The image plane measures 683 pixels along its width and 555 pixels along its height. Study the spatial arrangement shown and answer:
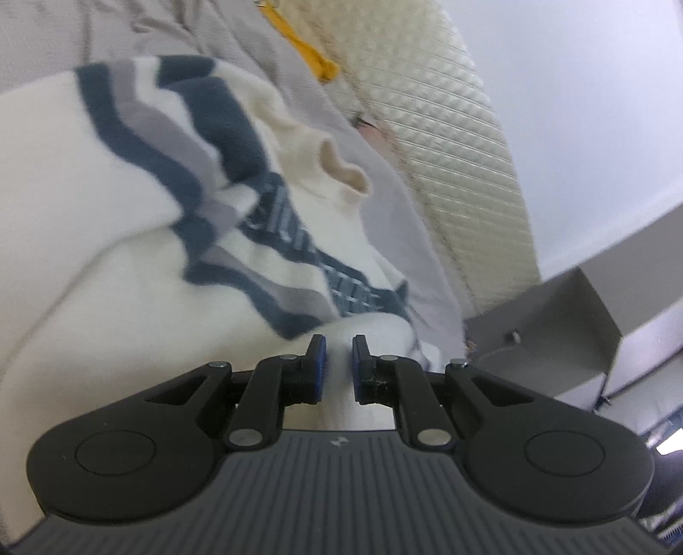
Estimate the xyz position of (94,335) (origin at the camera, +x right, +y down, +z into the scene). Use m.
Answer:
(-0.122, 0.027, 0.124)

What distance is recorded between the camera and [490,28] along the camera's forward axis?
68.3 cm

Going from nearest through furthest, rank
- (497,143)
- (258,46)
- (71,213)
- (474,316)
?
(71,213), (258,46), (497,143), (474,316)

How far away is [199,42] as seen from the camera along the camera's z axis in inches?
13.48

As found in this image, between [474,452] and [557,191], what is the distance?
1.32 meters

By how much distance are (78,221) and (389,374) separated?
0.17 meters

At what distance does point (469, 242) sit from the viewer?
110.8 centimetres

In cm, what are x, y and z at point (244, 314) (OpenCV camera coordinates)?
(-7.5, 2.7, 24.1)

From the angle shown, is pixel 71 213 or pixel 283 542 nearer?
pixel 283 542

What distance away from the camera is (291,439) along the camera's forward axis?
0.204ft

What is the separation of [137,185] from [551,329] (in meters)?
1.74

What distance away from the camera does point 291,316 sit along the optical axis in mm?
289

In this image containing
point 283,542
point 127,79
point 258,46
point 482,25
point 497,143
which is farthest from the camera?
point 497,143

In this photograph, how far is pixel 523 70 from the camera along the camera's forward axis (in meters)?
0.76

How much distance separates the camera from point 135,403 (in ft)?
0.22

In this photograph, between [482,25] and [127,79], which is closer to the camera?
[127,79]

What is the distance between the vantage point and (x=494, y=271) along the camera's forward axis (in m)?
1.19

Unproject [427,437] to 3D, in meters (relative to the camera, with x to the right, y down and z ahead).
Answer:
(0.018, 0.034, 0.062)

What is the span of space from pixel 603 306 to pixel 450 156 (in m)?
0.94

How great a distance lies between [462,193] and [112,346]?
3.474 ft

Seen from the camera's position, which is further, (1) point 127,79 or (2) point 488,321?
(2) point 488,321

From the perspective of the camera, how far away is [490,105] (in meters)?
0.82
